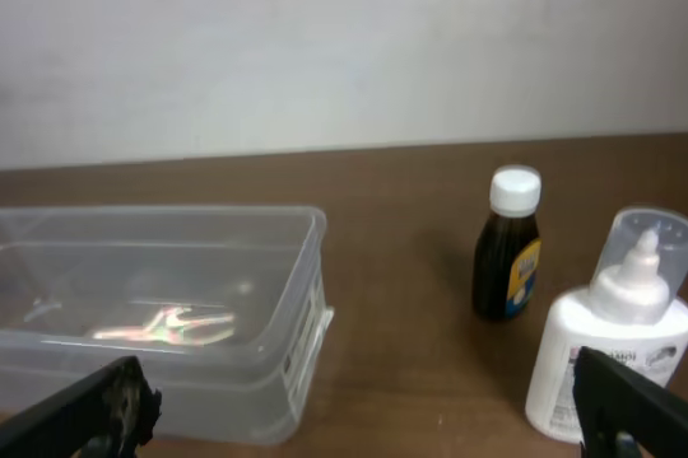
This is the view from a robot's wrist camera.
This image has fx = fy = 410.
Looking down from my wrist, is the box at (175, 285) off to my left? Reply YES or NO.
YES

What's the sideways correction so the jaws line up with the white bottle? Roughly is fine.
right 122 mm

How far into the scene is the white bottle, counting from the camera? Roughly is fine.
179 mm

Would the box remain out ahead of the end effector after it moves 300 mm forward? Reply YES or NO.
NO

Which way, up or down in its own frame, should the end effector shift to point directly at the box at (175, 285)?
down

